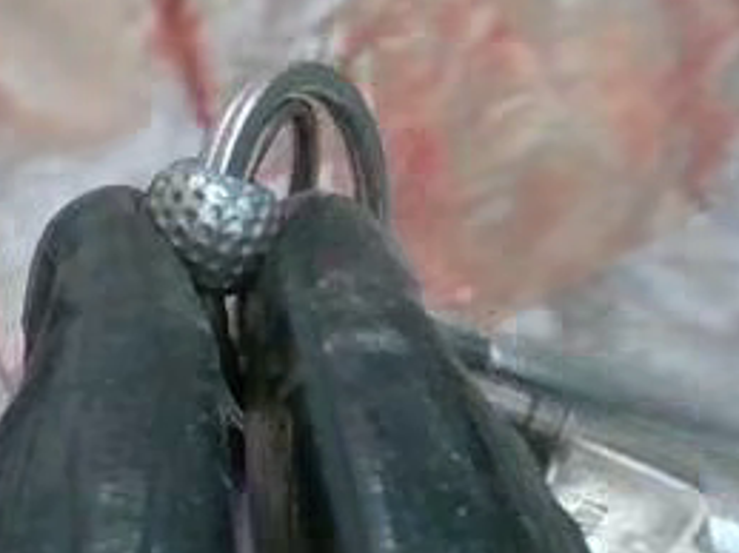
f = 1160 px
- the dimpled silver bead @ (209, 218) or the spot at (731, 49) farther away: The spot at (731, 49)
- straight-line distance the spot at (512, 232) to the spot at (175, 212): 688 mm
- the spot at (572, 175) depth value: 775 mm
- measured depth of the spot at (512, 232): 769 mm
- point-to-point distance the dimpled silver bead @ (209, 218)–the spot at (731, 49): 774 mm
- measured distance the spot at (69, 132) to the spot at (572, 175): 362 mm
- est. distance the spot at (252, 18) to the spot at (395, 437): 521 mm
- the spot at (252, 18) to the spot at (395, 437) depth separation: 499 mm
